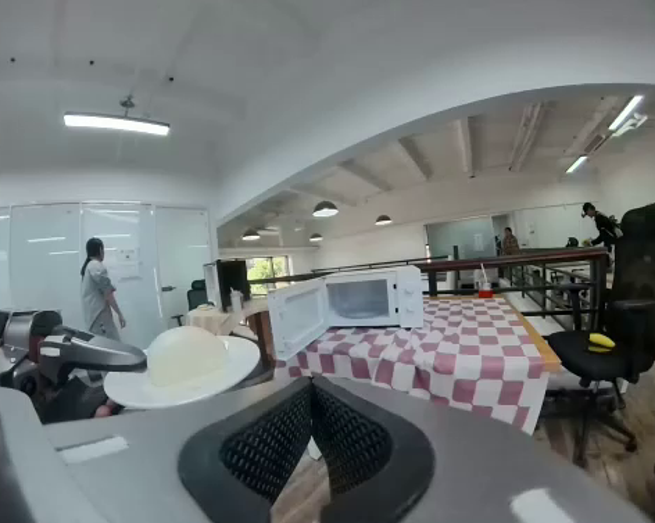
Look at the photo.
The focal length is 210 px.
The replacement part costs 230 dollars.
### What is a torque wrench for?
A torque wrench tightens bolts and nuts to a set torque.

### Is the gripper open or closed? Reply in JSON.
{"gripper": "closed"}

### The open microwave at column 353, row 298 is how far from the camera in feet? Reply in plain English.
The camera's distance to the open microwave at column 353, row 298 comes out to 3.3 feet.

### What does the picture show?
A robot gripper's view of a bright indoor workspace, with a white microwave on a checkered tablecloth, a white dome on a round white surface, and a few people in the background.

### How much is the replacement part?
230 dollars

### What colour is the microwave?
The microwave is white.

